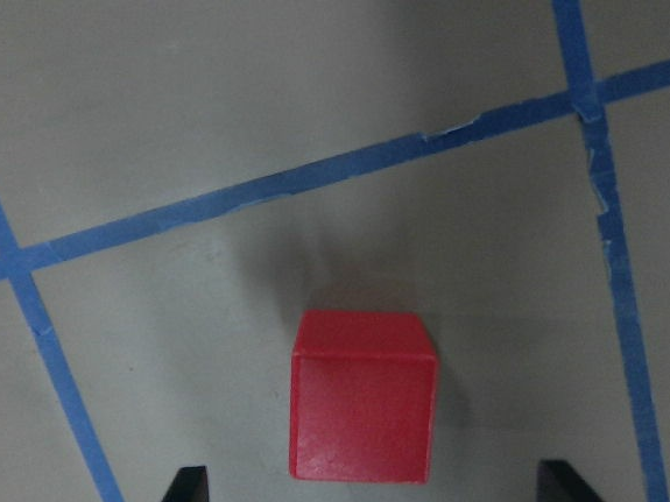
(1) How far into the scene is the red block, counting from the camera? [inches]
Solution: About 7.2 inches
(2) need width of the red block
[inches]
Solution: About 1.9 inches
